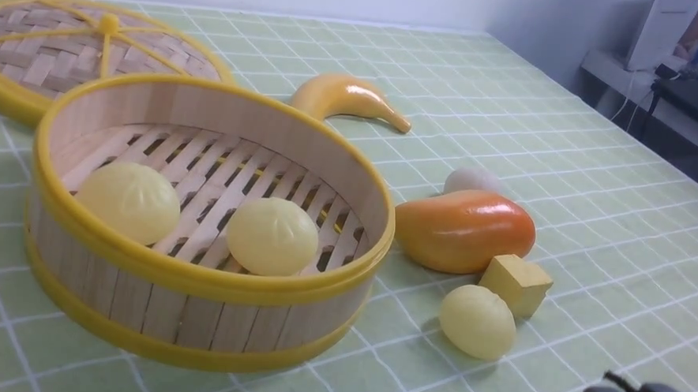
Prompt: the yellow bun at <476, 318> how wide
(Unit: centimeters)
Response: 5.5 cm

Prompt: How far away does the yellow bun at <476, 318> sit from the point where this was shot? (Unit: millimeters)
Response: 473 mm

